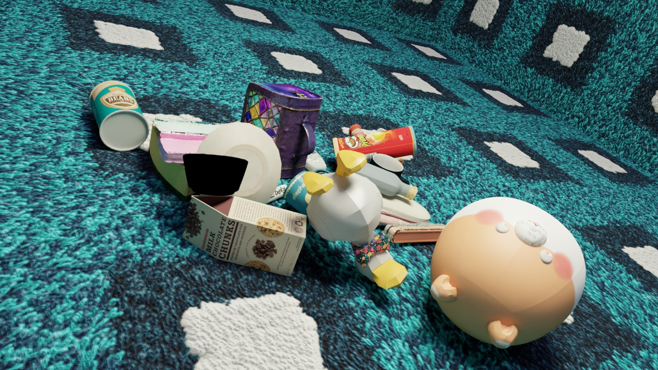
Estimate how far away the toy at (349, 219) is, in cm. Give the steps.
Edge pixels: (338, 152), (391, 288)
Real span across the view ≈ 27.5 cm
Span in the image = √((391 - 338)² + (288 - 152)²) = 146 px
Focal length ≈ 470 px
Depth = focal length × real span / span in the image = 470 × 27.5 / 146 = 88.5 cm
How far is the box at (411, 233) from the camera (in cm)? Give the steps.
Edge pixels: (384, 229), (444, 227)
Real span across the view ≈ 14.0 cm
Span in the image = √((444 - 384)² + (229 - 227)²) = 60 px
Depth = focal length × real span / span in the image = 470 × 14.0 / 60 = 109.7 cm
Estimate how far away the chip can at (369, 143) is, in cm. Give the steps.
Edge pixels: (332, 140), (416, 142)
Real span across the view ≈ 22.5 cm
Span in the image = √((416 - 332)² + (142 - 140)²) = 84 px
Depth = focal length × real span / span in the image = 470 × 22.5 / 84 = 125.9 cm
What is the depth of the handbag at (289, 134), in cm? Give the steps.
Edge pixels: (282, 83), (282, 178)
Real span across the view ≈ 23.4 cm
Span in the image = 178 - 83 = 95 px
Depth = focal length × real span / span in the image = 470 × 23.4 / 95 = 115.8 cm
